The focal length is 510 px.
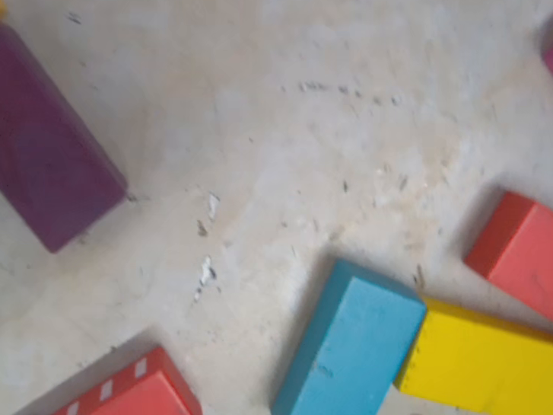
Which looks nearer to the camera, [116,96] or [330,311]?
[116,96]

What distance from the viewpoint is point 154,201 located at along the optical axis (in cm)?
16.3

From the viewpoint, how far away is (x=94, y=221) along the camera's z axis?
0.485ft

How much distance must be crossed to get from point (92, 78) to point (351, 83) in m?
0.083

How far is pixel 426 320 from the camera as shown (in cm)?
18.4

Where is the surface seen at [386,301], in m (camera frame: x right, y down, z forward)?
(0.034, 0.027, 0.178)

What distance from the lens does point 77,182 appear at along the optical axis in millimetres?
143

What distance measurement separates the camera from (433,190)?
186 mm

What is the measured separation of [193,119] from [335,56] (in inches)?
1.94

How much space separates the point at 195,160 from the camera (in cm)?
16.3

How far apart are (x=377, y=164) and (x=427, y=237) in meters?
0.031

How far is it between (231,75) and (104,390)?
105 mm

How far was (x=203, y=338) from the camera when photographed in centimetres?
18.2

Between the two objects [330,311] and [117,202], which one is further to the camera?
[330,311]

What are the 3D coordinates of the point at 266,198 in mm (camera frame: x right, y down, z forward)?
(-4, -3, 172)

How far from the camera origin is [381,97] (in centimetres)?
17.2
